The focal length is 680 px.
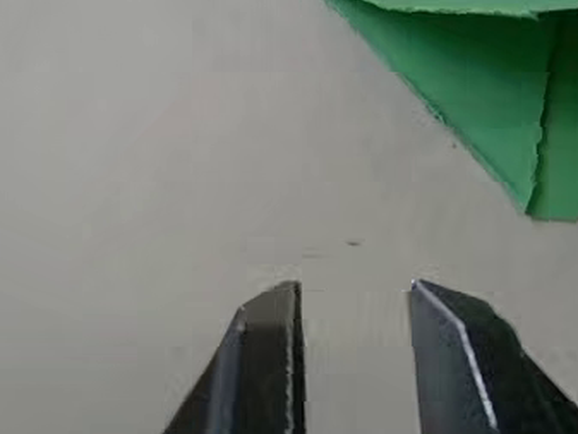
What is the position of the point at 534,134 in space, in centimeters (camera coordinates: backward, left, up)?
(-16.2, -5.9, 2.0)

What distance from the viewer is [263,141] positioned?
19.0cm

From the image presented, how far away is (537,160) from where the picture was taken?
15.9cm

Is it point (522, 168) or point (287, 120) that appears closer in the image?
point (522, 168)

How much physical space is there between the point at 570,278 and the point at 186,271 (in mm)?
95

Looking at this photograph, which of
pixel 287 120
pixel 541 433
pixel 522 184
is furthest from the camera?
pixel 287 120

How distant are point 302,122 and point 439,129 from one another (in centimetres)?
3.8

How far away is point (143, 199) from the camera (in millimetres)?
196

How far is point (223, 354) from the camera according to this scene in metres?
0.075

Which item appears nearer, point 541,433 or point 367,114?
point 541,433

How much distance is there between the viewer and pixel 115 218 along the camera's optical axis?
7.73 inches

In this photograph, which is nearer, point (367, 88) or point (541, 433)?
point (541, 433)

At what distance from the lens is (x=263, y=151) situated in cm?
18.8

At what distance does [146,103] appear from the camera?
21.1 cm

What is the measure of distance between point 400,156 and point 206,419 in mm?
118

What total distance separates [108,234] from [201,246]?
3.1cm

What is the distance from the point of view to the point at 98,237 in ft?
0.641

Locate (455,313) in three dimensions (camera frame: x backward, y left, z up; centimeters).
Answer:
(-7.9, -2.0, -1.1)

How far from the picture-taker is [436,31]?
0.185m

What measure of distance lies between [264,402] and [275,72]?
0.145 metres

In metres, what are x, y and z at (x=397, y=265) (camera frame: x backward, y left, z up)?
(-0.159, -0.026, -0.011)

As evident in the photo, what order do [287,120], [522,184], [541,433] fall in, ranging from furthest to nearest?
[287,120] > [522,184] > [541,433]
